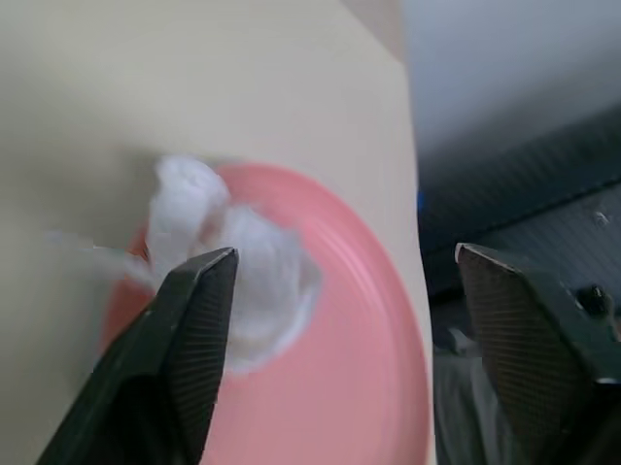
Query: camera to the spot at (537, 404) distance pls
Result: approx. 7.0 centimeters
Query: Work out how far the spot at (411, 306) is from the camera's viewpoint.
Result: approx. 26.8 centimeters
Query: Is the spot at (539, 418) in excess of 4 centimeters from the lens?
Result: yep
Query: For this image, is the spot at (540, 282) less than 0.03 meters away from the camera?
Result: nope
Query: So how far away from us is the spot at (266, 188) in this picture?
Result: approx. 21.5 centimeters
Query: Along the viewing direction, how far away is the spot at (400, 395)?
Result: approx. 24.1 centimeters
